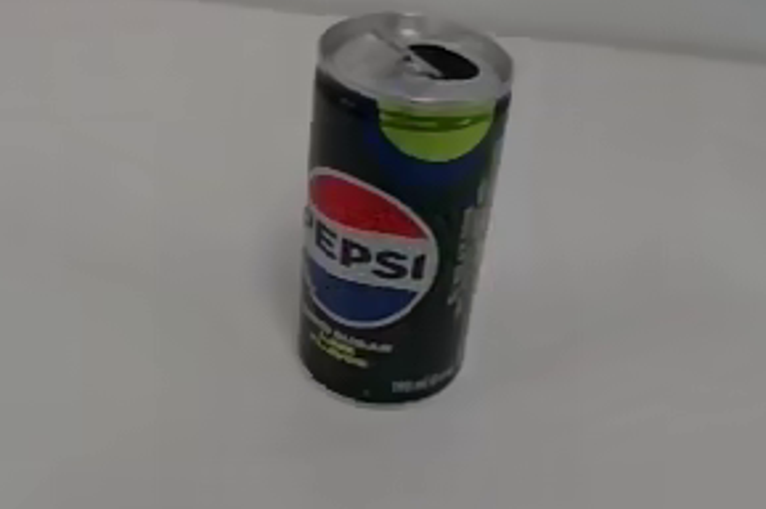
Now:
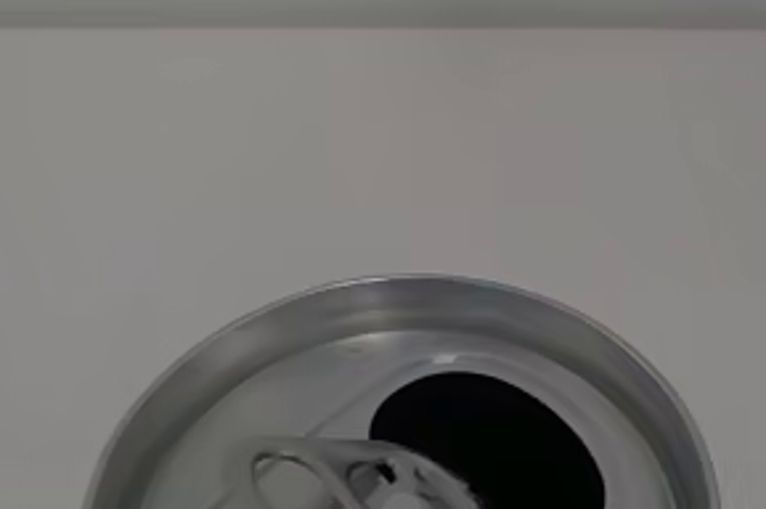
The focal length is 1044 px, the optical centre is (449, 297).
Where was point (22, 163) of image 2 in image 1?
[66, 61]
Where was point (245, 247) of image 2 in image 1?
[229, 114]
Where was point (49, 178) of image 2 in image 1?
[88, 71]
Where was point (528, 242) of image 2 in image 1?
hidden
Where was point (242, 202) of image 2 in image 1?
[222, 93]
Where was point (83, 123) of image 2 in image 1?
[102, 44]
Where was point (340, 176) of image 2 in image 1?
[282, 86]
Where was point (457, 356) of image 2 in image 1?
[428, 37]
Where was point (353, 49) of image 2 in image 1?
[279, 23]
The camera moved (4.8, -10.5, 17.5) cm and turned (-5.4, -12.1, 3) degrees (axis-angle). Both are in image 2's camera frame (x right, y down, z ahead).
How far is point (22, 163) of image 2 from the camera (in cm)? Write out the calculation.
Match in image 1: (66, 61)
Lens distortion: small
Without the rotation = (66, 61) rotated by (5.4, 12.1, -3) degrees = (282, -15)
Disparity in x = 282 - 22 = 260 px
Pixels from centre = 282 - 449 = -167 px
Depth = (focal length * move right - pixels from centre * move ahead) / disparity = (1044 * 4.8 - (-167) * 17.5) / 260 = (5011.2 - (-2922.5)) / 260 = 7933.7 / 260 = 30.5 cm
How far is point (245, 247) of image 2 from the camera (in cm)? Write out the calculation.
Match in image 1: (229, 114)
Lens distortion: small
Without the rotation = (229, 114) rotated by (5.4, 12.1, -3) degrees = (439, 22)
Disparity in y = 22 - 247 = -225 px
Pixels from centre = 22 - 297 = -275 px
Depth = (focal length * move down - pixels from centre * move ahead) / disparity = (1044 * (-10.5) - (-275) * 17.5) / (-225) = (-10962 - (-4812.5)) / (-225) = -6149.5 / (-225) = 27.3 cm
